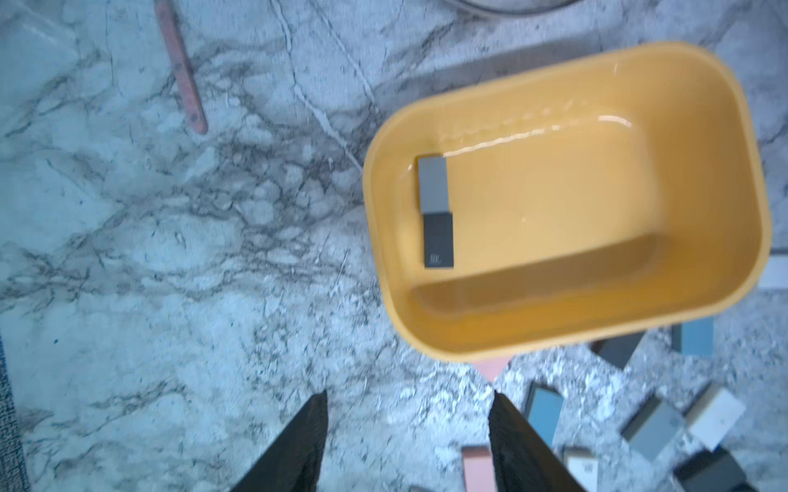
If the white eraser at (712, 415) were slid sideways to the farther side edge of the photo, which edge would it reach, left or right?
Left.
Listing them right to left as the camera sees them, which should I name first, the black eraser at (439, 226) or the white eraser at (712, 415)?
The white eraser.
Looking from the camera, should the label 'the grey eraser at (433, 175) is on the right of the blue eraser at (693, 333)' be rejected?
Yes.
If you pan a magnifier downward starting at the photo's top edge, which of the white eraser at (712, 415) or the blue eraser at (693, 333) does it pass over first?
The blue eraser.
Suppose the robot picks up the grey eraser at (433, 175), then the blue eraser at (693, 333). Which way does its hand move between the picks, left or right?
Right.
